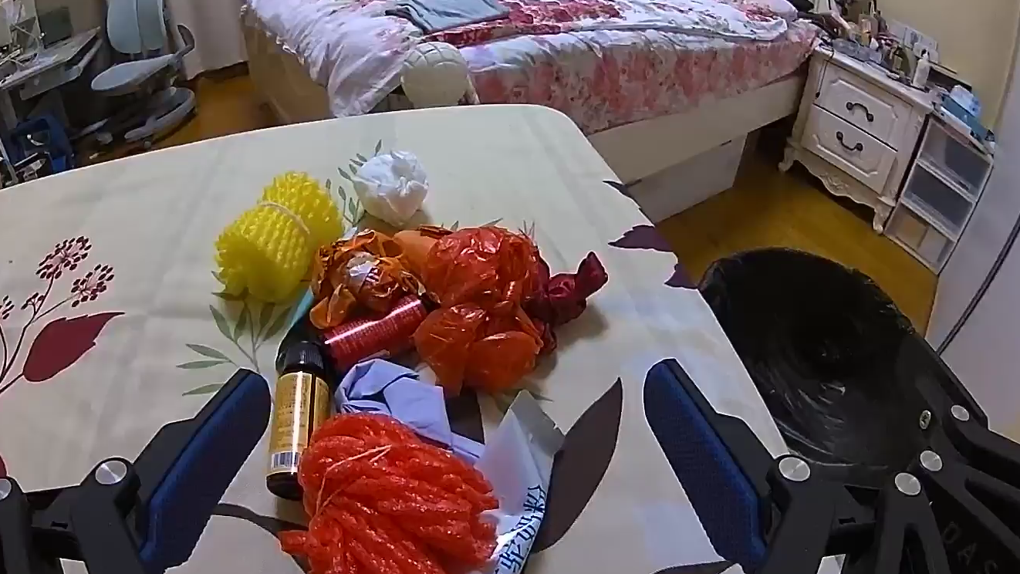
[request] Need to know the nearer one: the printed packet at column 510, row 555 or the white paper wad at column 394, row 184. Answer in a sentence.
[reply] The nearer to the camera, of the printed packet at column 510, row 555 and the white paper wad at column 394, row 184, is the printed packet.
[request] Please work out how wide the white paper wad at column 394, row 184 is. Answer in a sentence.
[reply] Side to side, the width of the white paper wad at column 394, row 184 is about 0.050 m.
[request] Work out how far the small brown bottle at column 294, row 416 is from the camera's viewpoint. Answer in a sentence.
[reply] The z-distance from the camera to the small brown bottle at column 294, row 416 is 0.173 m.
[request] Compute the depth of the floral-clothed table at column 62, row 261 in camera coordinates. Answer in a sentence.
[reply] The floral-clothed table at column 62, row 261 sits 0.283 m from the camera.
